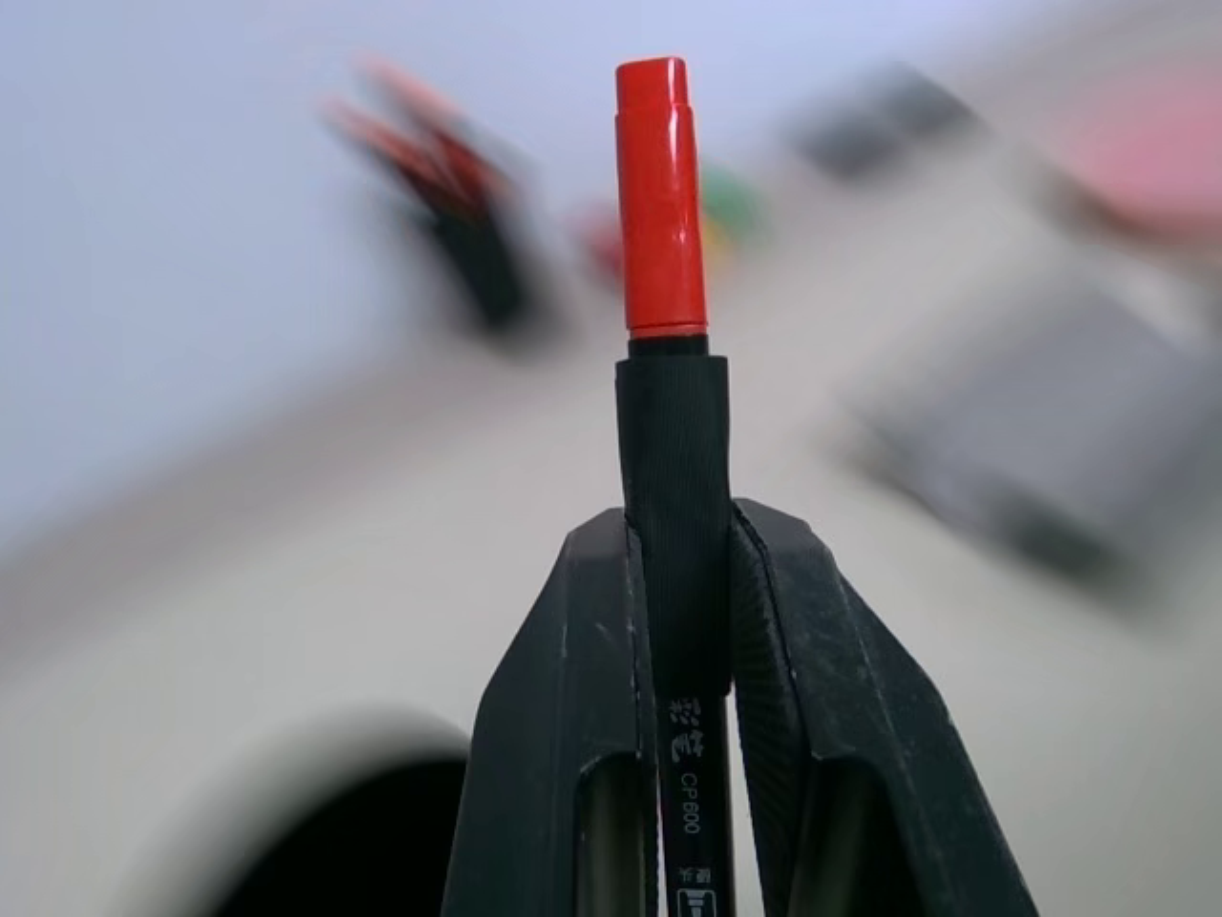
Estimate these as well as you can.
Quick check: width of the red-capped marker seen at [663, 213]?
About 10 millimeters
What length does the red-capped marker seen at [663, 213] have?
About 35 millimeters
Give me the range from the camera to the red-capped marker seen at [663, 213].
About 94 millimeters
